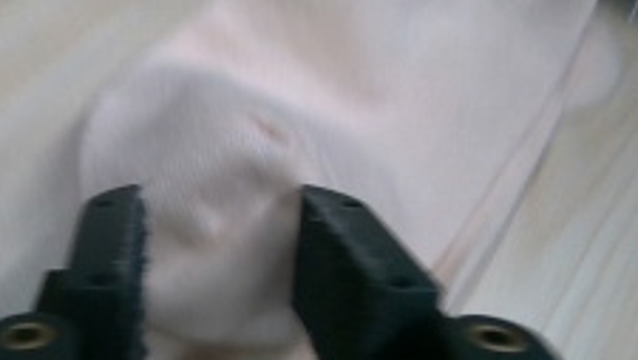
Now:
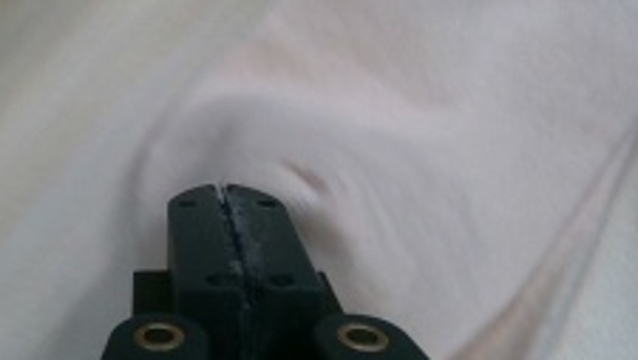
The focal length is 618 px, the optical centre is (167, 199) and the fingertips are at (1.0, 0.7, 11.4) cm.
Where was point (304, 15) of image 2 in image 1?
[247, 6]
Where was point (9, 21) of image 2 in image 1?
out of view
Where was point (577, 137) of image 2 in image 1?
[481, 139]
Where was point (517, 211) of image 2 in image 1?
[435, 192]
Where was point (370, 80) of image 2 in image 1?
[306, 70]
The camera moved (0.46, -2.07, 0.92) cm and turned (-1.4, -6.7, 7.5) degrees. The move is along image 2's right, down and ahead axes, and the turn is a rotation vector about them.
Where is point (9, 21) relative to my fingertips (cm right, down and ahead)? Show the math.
In image 1: out of view, so can't triangulate
Depth ≈ 16.4 cm
Right of the camera = (x - centre x) * depth / focal length = (9 - 167) * 16.4 / 618 = -4.2 cm
Down from the camera = (y - centre y) * depth / focal length = (21 - 199) * 16.4 / 618 = -4.7 cm
Offset = (right, down, depth) - fingertips = (-4.2, -4.7, 16.4) - (1.0, 0.7, 11.4) = (-5.2, -5.4, 5.0) cm
If I closed now, would that point be between the fingertips? no
